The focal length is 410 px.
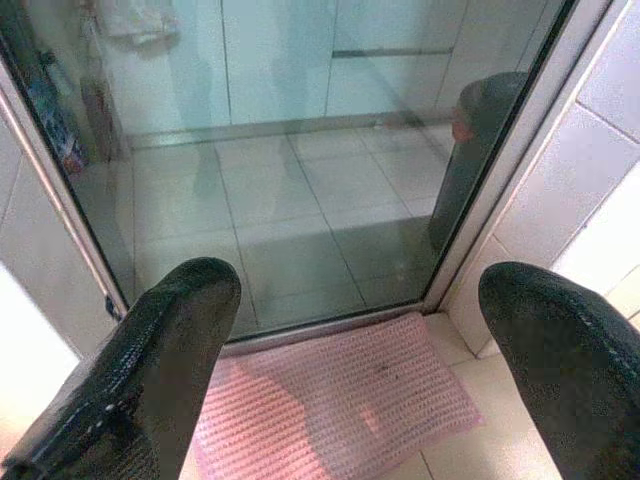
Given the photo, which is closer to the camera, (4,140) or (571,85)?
(4,140)

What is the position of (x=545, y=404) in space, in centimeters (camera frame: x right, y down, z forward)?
(4.3, 3.2, 7.8)

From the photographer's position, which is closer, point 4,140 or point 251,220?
point 4,140

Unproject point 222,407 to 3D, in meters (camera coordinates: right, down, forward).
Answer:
(-0.186, 0.310, 0.747)

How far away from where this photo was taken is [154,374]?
0.062 metres

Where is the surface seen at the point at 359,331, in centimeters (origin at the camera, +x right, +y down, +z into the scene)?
(7.8, 20.0, 88.2)

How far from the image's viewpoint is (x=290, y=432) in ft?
2.408

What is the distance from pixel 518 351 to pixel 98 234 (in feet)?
2.194

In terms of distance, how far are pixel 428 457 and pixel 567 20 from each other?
0.722m

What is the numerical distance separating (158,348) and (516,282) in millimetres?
72

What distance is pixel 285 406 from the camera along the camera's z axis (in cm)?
76.3

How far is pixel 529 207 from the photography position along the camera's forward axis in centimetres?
72.1

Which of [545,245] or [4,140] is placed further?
[545,245]

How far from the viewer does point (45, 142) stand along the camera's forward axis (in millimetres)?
413

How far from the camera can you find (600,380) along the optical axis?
6.3 cm

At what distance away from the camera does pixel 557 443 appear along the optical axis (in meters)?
0.075

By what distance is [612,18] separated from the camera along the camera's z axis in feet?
1.681

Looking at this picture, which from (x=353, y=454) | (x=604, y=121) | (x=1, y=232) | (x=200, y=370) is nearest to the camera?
(x=200, y=370)

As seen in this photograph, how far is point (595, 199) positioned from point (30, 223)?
710 millimetres

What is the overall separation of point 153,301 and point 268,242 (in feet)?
2.538

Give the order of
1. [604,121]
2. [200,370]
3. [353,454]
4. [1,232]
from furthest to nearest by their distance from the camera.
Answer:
[353,454]
[604,121]
[1,232]
[200,370]

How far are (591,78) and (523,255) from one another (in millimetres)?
333

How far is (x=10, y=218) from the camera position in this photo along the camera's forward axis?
34.4cm
